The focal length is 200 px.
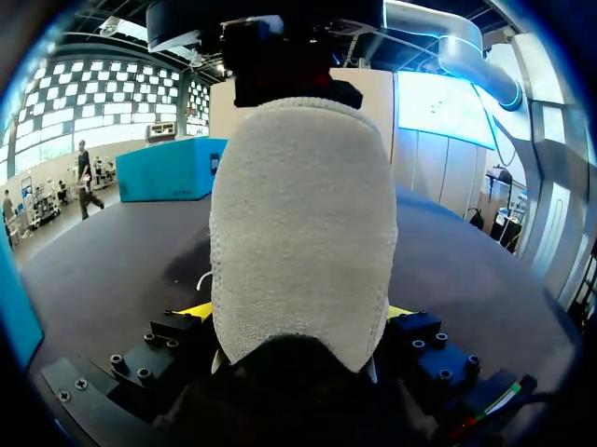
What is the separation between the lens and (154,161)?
1.182 ft

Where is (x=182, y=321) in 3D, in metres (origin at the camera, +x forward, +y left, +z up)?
(0.064, 0.047, -0.038)

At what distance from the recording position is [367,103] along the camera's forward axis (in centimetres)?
177.1

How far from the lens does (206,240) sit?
0.235m

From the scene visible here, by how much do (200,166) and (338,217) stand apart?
43.2 cm

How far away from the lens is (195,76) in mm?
4249

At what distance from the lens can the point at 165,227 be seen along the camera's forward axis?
26.5 centimetres

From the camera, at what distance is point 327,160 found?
0.052m

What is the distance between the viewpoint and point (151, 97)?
11.548 feet

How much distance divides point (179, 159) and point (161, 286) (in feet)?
1.072

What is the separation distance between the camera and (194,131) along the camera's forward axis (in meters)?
4.884

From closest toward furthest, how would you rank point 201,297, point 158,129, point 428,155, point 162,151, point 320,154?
point 320,154
point 201,297
point 162,151
point 428,155
point 158,129

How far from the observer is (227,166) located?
5.5 cm

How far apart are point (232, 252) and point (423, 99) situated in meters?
2.181

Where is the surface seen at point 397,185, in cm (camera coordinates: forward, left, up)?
(65.4, -37.5, 15.8)

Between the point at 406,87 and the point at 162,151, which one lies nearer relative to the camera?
the point at 162,151

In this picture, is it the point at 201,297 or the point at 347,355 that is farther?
the point at 201,297

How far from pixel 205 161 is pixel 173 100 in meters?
6.389

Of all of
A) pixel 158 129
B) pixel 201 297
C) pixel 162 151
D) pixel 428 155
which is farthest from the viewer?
pixel 158 129

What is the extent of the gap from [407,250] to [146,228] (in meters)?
0.394

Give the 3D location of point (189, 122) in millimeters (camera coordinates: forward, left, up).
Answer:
(4733, 3256, 3224)

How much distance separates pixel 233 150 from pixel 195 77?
280.10 inches

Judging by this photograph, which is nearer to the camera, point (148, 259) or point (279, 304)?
point (279, 304)
